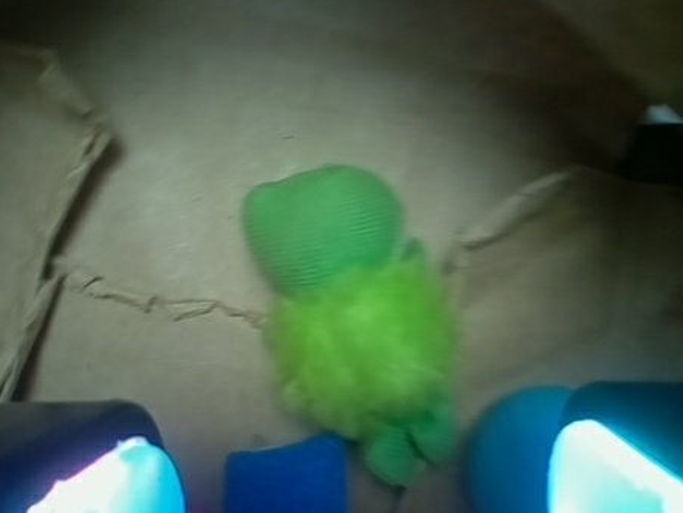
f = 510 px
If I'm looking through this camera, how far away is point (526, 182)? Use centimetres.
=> About 13.8 cm from the camera.
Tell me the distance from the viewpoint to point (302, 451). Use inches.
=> Close to 4.6 in.
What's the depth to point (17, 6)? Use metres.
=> Point (17, 6) sits about 0.126 m away.
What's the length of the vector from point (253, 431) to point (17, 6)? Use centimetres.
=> ~12.9 cm
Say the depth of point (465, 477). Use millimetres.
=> That's 130 mm.
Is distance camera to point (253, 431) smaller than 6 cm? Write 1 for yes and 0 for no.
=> 0
